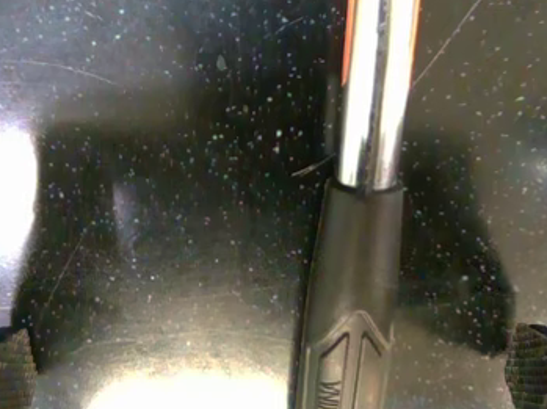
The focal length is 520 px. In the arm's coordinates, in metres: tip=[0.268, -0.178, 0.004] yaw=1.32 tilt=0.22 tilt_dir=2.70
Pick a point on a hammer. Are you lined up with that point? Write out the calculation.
Hammer: pixel (369, 79)
Where the gripper would land: (272, 327)
Offset right in the picture: about 0.015 m
Offset up in the picture: about 0.050 m
Picture right, in the arm's axes = (cos(yaw), sin(yaw)) = (cos(1.32), sin(1.32)) = (0.248, 0.969)
Picture up, in the arm's axes = (-sin(yaw), cos(yaw)) = (-0.969, 0.248)
Move = offset right * picture right + offset up * picture up = 0.015 * (0.248, 0.969) + 0.050 * (-0.969, 0.248) = (-0.045, 0.027) m
Target = tip + move = (0.268, -0.178) + (-0.045, 0.027) = (0.223, -0.151) m
Distance to move = sqrt((-0.045)^2 + 0.027^2) = 0.052 m
Lined up (within 0.02 m)? 0.052 >= 0.02, so no
